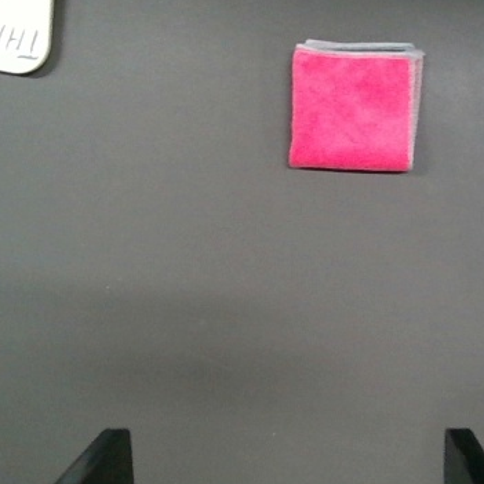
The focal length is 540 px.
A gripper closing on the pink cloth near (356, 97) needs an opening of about 11.9 centimeters.
